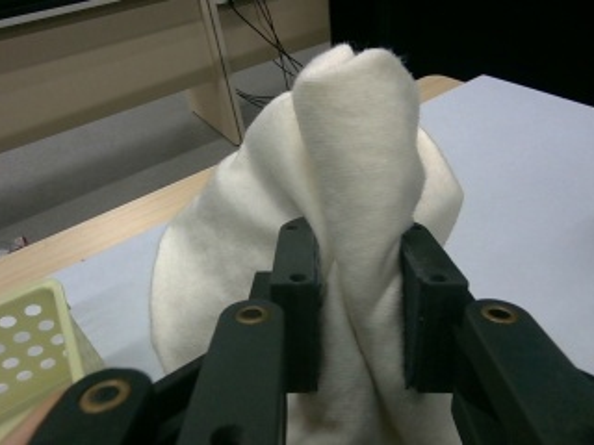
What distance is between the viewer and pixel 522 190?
0.394 meters

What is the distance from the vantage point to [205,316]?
13.8 cm

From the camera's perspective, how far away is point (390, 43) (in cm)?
137.3

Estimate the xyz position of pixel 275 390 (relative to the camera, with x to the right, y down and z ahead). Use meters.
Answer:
(-0.003, 0.022, 0.053)

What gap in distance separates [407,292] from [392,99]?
4.1 centimetres

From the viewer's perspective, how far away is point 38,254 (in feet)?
1.486

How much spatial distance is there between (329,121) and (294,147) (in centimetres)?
1.7

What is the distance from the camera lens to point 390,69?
8.5cm

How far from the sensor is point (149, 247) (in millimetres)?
405

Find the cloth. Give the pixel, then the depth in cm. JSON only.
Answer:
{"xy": [361, 186], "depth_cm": 8.7}

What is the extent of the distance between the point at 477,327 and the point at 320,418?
49mm

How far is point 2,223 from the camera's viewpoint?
66.92 inches

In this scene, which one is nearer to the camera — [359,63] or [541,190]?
[359,63]

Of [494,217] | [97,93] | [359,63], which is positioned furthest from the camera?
[97,93]

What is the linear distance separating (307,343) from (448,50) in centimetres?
137.7

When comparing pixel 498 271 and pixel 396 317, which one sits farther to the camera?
pixel 498 271

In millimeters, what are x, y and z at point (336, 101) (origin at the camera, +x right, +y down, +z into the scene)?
(8, -25, 83)

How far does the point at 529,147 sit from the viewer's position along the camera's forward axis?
0.449m
